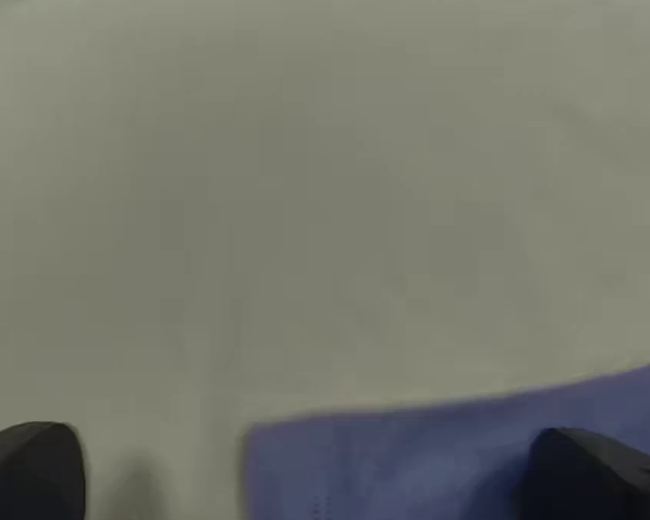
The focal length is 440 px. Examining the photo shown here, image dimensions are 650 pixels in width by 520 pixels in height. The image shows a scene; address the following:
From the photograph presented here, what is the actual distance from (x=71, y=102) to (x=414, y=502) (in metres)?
0.259

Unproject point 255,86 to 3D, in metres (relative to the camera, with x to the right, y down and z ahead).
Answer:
(-0.035, -0.089, 0.210)

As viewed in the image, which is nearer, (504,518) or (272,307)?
(504,518)

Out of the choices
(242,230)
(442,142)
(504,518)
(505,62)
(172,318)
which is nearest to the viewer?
(504,518)

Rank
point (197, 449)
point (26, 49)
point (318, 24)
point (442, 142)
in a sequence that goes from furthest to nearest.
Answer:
point (26, 49) → point (318, 24) → point (442, 142) → point (197, 449)

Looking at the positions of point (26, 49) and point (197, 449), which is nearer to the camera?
point (197, 449)

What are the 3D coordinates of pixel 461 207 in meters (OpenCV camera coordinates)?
(0.050, -0.018, 0.152)

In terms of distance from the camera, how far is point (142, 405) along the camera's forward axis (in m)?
0.111

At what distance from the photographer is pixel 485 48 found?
22.8cm

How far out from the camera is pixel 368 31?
9.64 inches

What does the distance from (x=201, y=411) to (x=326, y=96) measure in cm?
15.4

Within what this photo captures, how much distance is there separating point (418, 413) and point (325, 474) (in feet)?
0.093

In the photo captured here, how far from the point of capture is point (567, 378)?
11.1 cm

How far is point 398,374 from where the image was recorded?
0.380 ft

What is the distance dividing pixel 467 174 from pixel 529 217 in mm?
30

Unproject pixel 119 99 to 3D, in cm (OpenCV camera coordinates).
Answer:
(-11.4, -8.8, 21.3)

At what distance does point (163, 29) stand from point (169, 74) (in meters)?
0.079

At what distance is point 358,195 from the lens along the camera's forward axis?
0.158 m

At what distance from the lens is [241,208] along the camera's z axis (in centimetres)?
15.7

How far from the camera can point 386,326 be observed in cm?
12.5

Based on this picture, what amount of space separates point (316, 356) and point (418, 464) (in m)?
0.041

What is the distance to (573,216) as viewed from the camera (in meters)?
0.148
